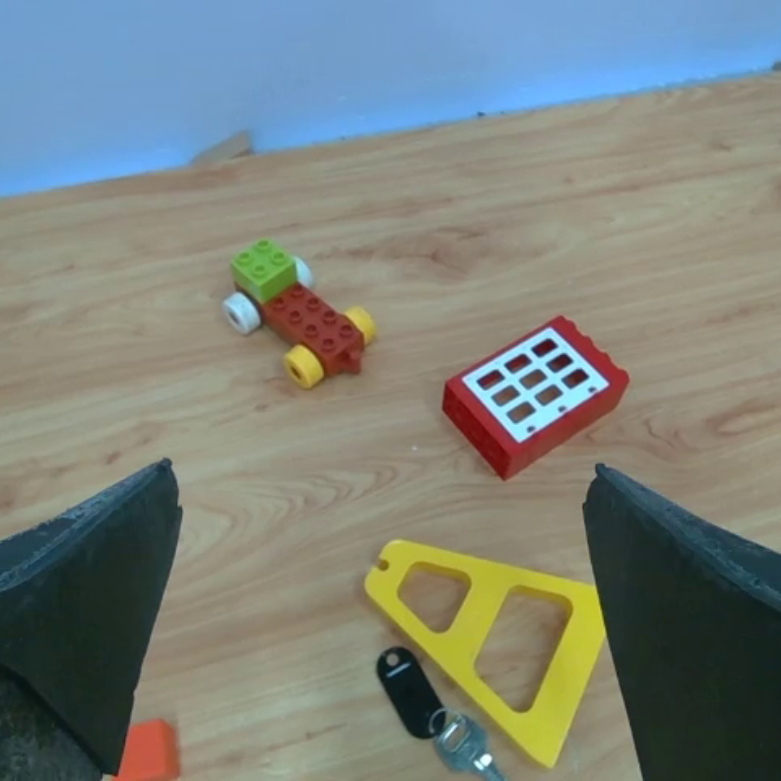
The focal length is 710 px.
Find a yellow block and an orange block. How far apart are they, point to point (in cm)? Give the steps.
Yellow block: pixel (536, 728), depth ≈ 33.9 cm
Orange block: pixel (153, 747), depth ≈ 32.5 cm
Difference across the image ≈ 18.1 cm
Depth difference = 33.9 − 32.5 = 1.4 cm
Distance = √(difference across the image² + depth difference²) = √(18.1² + 1.4²) = 18.2 cm
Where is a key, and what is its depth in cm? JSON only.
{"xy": [459, 741], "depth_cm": 34.7}
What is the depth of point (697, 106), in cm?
64.2
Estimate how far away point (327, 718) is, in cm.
35.5
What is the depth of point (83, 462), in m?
0.434
